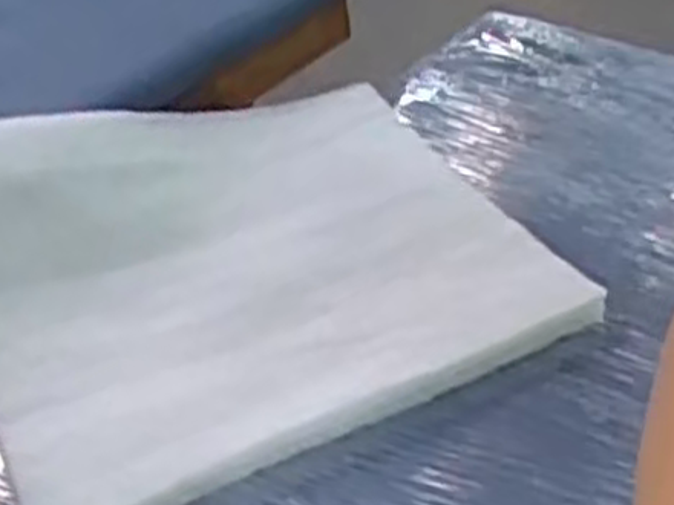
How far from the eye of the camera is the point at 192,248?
3.909 feet

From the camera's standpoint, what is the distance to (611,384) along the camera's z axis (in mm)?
1019

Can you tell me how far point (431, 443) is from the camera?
0.99m

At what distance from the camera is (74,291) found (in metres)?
1.14

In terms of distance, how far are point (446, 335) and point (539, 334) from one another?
0.09 m

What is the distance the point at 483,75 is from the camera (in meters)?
1.47

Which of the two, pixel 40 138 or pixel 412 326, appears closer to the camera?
pixel 412 326

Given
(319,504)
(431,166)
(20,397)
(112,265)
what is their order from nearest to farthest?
(319,504) → (20,397) → (112,265) → (431,166)

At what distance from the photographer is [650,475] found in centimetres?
38.3

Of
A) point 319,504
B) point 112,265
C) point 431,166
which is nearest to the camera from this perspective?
point 319,504

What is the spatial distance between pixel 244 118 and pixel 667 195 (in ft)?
1.63

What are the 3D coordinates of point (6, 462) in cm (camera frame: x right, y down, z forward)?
(-29.0, 18.5, 99.7)

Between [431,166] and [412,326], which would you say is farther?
[431,166]

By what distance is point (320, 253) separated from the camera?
114.6 centimetres

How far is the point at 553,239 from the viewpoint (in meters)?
1.17

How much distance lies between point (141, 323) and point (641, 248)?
0.52 metres

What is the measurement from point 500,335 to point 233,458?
27.2 cm

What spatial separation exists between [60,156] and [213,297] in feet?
0.76

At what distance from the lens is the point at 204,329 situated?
1.10 m

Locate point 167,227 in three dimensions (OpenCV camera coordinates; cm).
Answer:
(-18.0, -2.7, 120.5)

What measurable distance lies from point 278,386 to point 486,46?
679 millimetres

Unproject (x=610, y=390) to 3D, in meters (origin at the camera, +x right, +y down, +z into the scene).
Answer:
(0.252, 0.128, 1.014)
